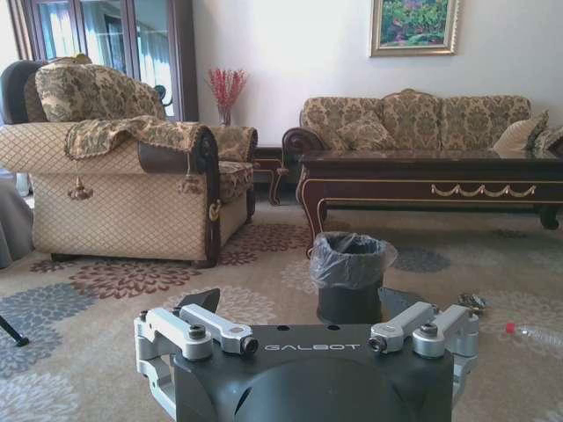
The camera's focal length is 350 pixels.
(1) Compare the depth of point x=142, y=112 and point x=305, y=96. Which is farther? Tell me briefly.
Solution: Point x=305, y=96, it's more distant.
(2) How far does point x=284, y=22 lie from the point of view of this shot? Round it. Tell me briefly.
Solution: Approximately 3.4 m.
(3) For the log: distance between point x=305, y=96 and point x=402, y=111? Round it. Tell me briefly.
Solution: Looks like 1.0 m.
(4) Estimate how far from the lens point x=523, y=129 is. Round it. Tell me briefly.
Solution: Approximately 2.8 m.
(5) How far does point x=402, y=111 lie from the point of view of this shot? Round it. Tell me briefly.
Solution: It's roughly 3.2 m from the lens.
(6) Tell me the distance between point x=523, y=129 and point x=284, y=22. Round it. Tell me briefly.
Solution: That's roughly 2.4 m.
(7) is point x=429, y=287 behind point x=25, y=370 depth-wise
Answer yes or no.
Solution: yes
